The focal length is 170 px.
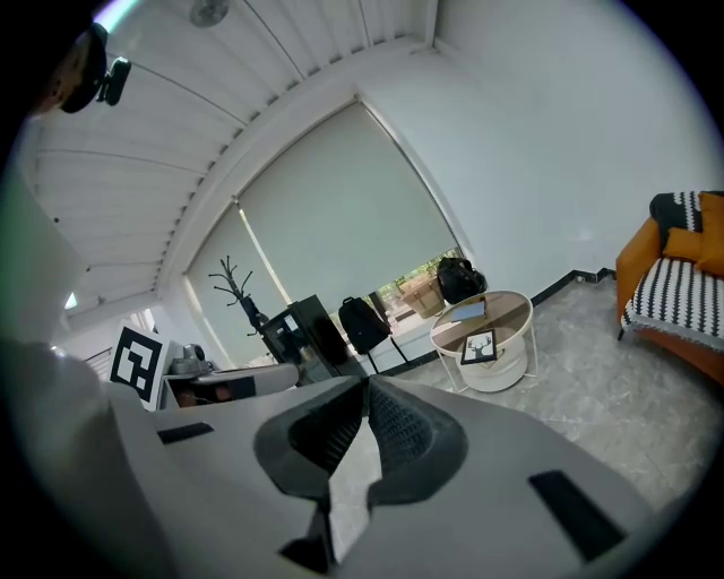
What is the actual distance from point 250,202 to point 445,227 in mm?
2206

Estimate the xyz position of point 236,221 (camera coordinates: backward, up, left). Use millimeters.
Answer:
(-1814, 910, 1661)

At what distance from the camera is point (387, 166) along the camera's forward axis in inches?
54.55

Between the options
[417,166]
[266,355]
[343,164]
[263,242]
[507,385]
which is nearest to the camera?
[507,385]

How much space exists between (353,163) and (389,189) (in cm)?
45.1

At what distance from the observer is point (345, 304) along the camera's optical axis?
1.624 m

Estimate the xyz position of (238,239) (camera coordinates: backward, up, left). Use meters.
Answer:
(-1.867, 0.677, 1.651)

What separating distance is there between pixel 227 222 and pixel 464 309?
9.351 ft

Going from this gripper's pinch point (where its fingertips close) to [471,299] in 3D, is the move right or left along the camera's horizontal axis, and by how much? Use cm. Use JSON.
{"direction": "right", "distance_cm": 80.5}

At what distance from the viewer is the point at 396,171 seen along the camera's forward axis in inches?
54.50

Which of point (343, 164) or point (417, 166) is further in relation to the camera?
point (343, 164)

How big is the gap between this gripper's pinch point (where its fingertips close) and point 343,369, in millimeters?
1387

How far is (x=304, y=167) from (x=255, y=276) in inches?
55.55

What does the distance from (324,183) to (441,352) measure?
1770 millimetres

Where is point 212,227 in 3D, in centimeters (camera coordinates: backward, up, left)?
(-190.9, 92.6, 223.4)

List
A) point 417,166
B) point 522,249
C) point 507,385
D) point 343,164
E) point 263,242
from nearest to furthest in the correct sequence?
point 507,385, point 522,249, point 417,166, point 343,164, point 263,242

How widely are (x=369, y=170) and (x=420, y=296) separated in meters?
1.275

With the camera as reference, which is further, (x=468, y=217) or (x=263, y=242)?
(x=263, y=242)

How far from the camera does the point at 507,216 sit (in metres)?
1.079

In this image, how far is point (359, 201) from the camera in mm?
1510

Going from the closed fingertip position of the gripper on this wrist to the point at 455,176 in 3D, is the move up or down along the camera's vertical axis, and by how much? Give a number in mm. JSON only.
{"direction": "up", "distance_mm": 956}

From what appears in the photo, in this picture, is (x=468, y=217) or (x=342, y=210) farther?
(x=342, y=210)

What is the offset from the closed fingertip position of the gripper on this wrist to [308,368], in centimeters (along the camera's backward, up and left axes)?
(-114.5, -55.8, 44.6)

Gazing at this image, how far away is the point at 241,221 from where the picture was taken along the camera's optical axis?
1799 millimetres

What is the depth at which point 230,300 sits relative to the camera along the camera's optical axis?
211.6 centimetres

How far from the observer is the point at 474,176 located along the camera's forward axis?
3.507 feet

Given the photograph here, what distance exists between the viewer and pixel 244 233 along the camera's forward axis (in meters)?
1.828
